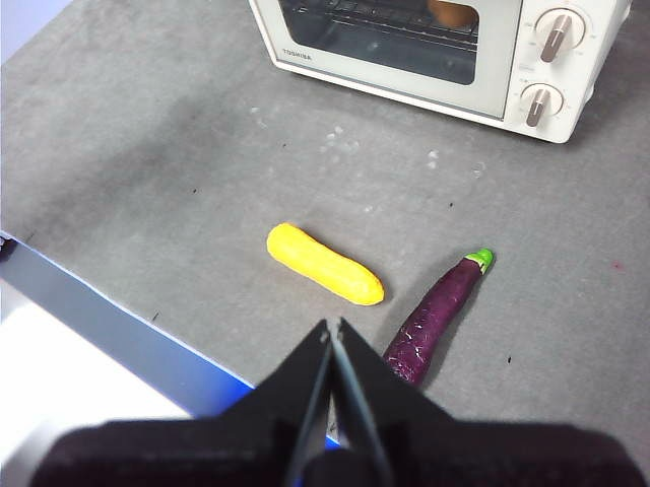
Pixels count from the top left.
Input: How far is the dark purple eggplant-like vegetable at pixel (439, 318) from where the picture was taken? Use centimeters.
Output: The dark purple eggplant-like vegetable at pixel (439, 318) sits about 38.7 centimeters away.
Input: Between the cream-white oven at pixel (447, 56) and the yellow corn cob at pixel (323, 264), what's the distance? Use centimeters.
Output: 22.9 centimeters or so.
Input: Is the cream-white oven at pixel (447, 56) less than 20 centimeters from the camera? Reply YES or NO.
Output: NO.
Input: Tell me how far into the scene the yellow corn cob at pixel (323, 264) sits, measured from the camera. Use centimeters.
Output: It's about 42.9 centimeters away.
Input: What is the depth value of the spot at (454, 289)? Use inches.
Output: The depth is 15.7 inches.
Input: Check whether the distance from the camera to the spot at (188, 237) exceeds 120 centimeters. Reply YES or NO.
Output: NO.
